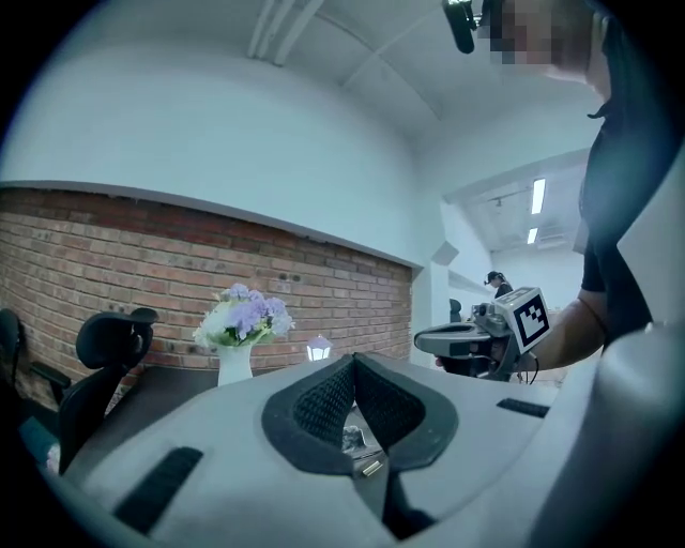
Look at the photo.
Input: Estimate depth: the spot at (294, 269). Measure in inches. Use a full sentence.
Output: The range from the camera to the spot at (294, 269) is 31.5 in.
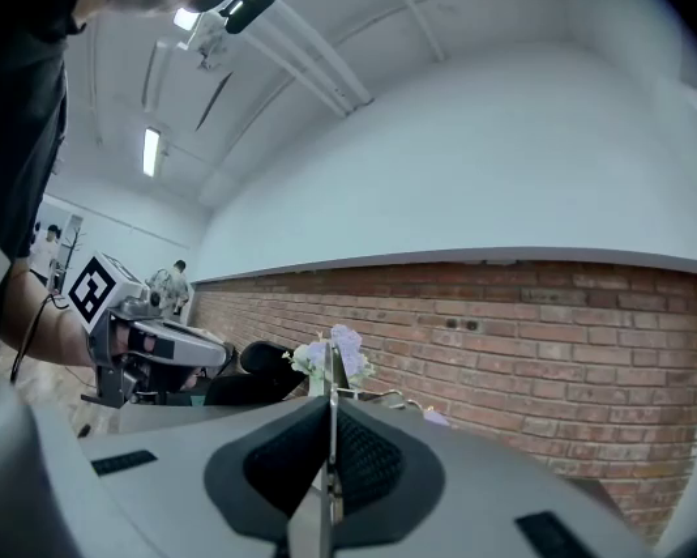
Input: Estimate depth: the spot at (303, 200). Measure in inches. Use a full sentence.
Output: The range from the camera to the spot at (303, 200) is 51.2 in.
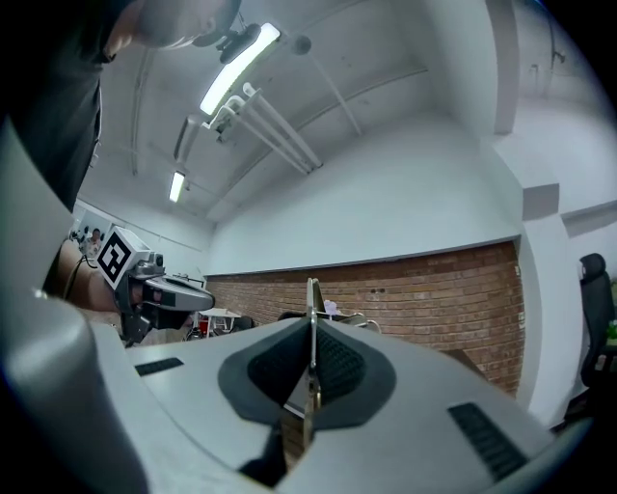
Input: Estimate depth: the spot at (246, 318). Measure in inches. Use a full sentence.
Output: The range from the camera to the spot at (246, 318) is 72.1 in.
